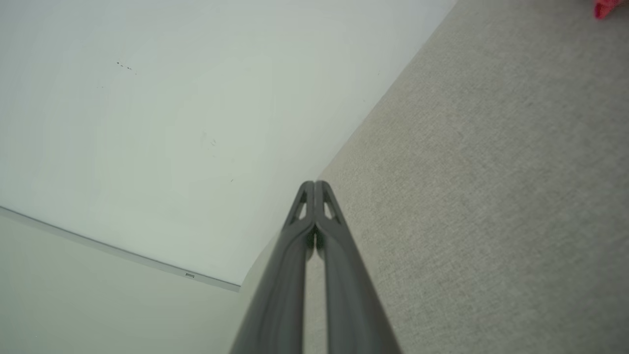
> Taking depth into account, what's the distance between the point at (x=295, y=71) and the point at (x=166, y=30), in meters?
0.296 meters
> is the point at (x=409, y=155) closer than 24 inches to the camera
yes
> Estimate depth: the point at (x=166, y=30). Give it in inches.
20.4 inches
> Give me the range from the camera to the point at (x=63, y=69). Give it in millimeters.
574 millimeters
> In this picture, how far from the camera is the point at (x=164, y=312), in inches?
39.2 inches
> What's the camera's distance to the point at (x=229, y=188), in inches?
30.5 inches
